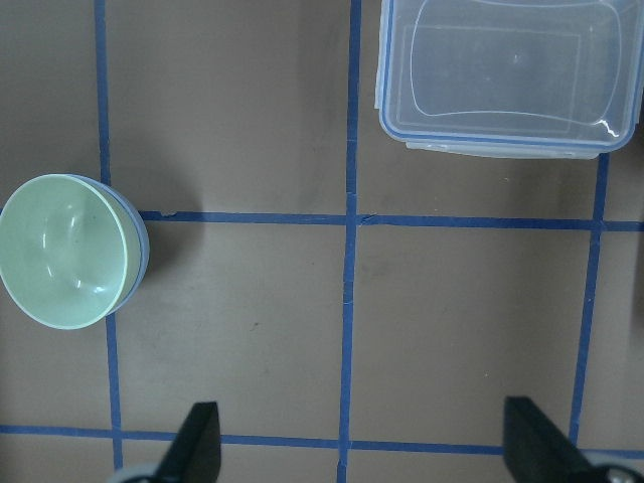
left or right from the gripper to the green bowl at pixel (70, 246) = Left.
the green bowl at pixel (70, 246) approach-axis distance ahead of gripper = 313mm.
